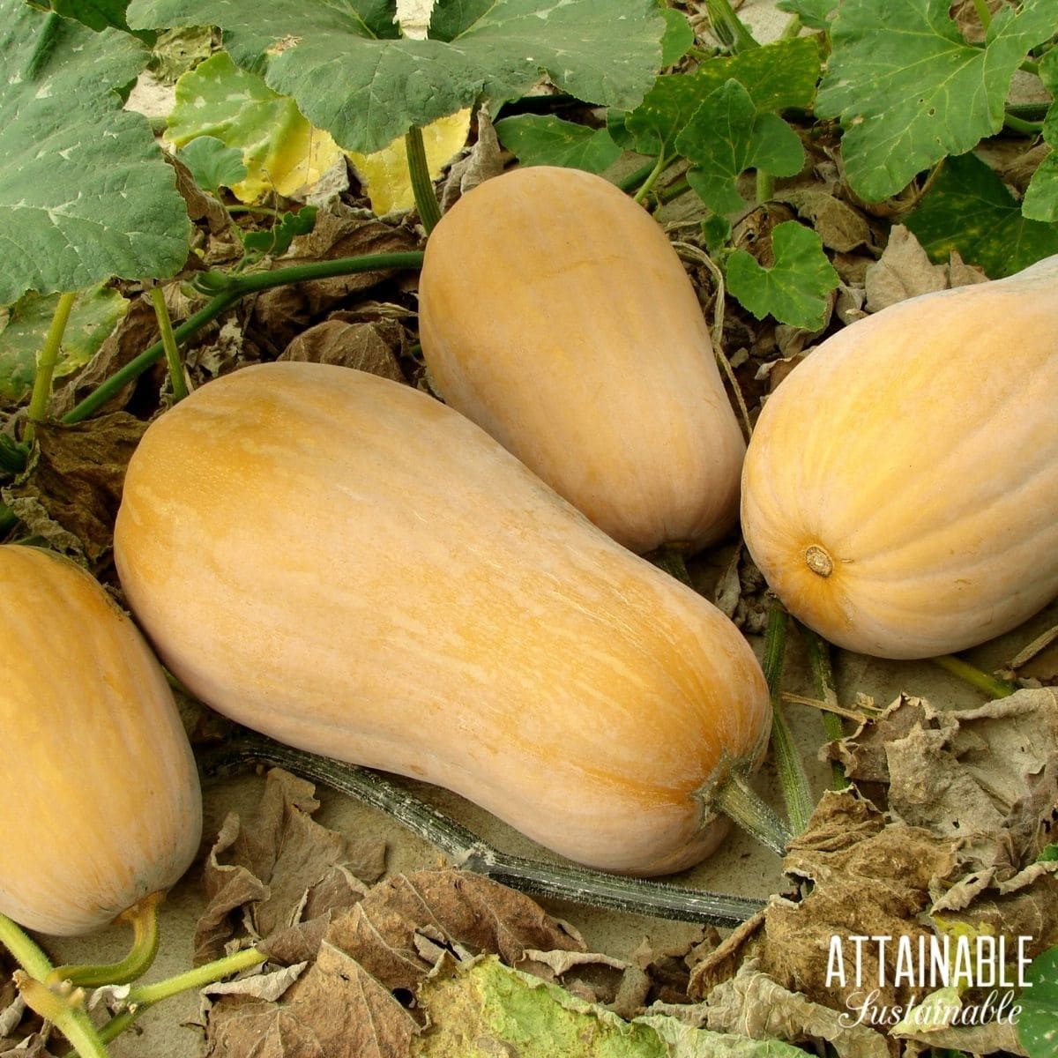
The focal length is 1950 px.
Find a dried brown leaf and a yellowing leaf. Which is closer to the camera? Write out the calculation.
Dried brown leaf: pixel (441, 921), depth ≈ 66.7 cm
Yellowing leaf: pixel (252, 128), depth ≈ 102.1 cm
Compare the depths: 66.7 < 102.1
Closer to the camera: dried brown leaf
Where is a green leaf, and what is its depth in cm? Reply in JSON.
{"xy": [749, 69], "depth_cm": 85.5}
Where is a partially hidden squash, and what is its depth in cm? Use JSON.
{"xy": [432, 612], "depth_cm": 69.2}
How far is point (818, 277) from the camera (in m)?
0.812
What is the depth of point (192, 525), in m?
0.709
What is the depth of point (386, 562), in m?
0.696
